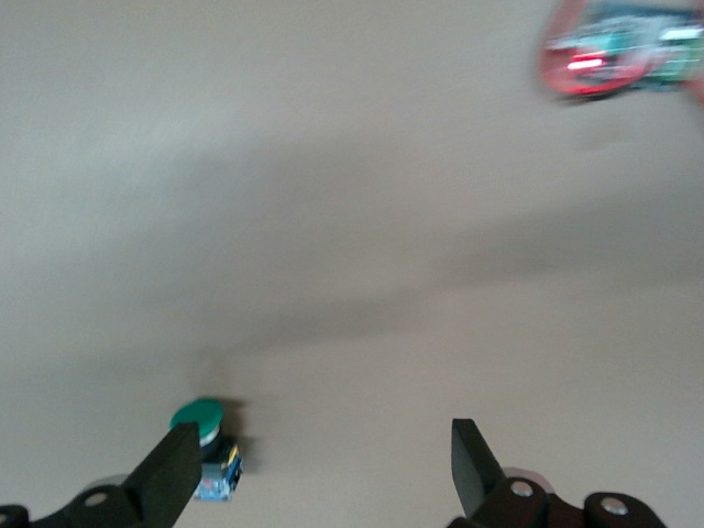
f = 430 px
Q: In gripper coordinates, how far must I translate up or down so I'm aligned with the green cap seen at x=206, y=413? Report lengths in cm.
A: Down by 6.1 cm.
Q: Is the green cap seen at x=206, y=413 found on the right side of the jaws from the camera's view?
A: No.
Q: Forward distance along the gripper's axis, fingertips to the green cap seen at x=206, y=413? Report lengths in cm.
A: 15.2 cm.
